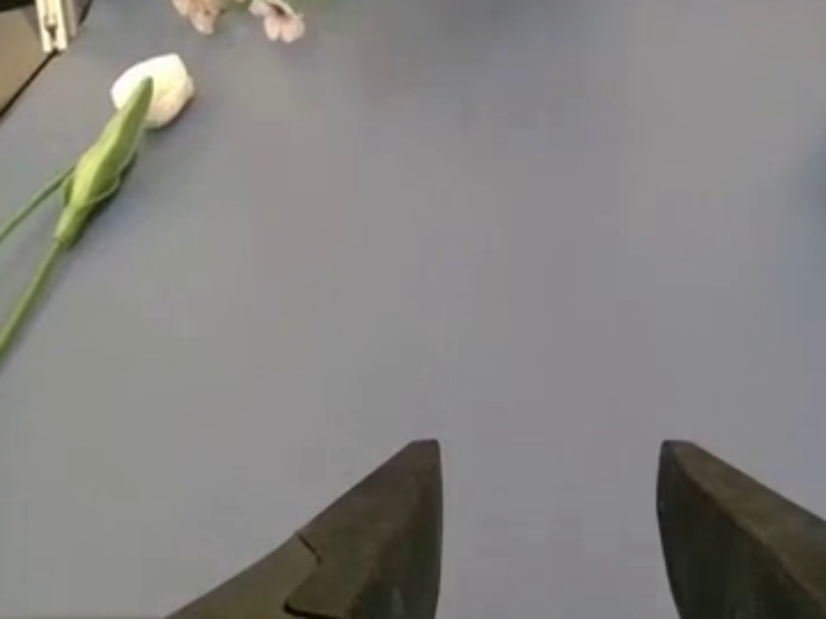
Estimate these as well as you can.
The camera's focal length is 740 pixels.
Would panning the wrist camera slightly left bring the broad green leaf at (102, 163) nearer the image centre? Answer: yes
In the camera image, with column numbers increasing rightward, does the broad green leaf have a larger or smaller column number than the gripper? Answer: smaller
